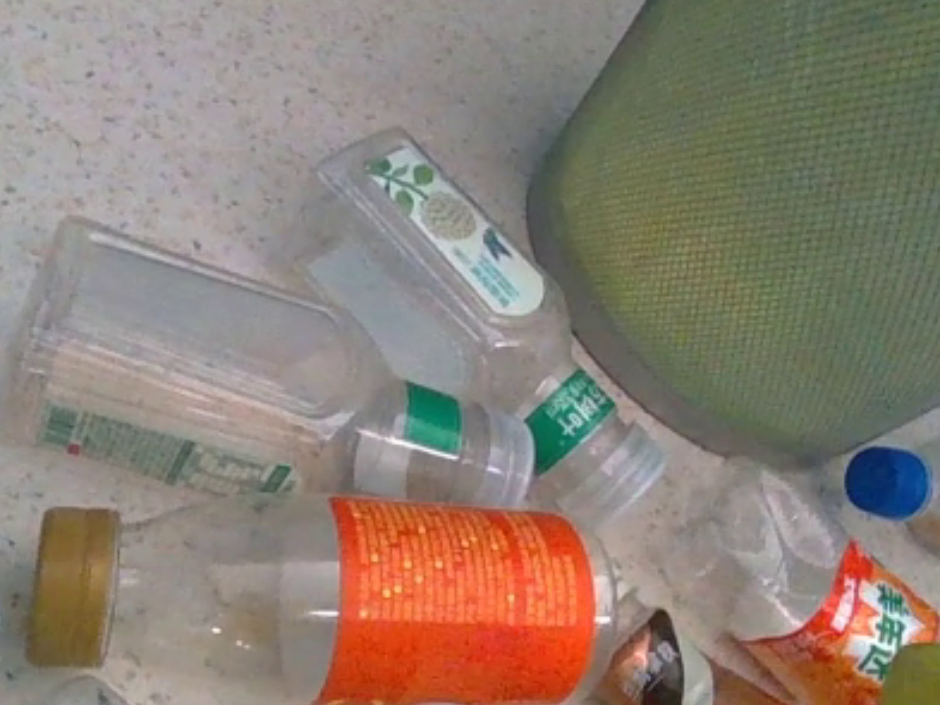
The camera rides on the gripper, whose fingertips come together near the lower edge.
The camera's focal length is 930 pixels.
Laterally, the orange-label bottle seen at (429, 601) lies away from the gripper tips by 0.3 centimeters right.
Looking down the gripper's axis, the fingertips are behind the bin seen at (883, 135) by 22.7 centimeters.
The camera is separated from the orange-label bottle seen at (429, 601) by 24.3 centimeters.
The left/right displacement of the bin seen at (883, 135) relative to the tool tip is 14.6 centimeters right.
